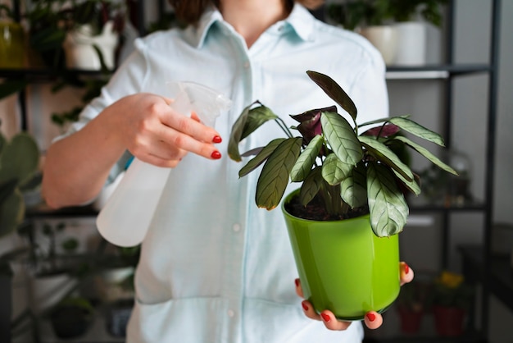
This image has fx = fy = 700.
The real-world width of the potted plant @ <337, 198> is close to 0.259 m.
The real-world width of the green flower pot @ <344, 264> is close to 0.106 m.
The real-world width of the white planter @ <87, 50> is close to 0.122 m.
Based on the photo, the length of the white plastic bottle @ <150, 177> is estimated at 0.237 m.
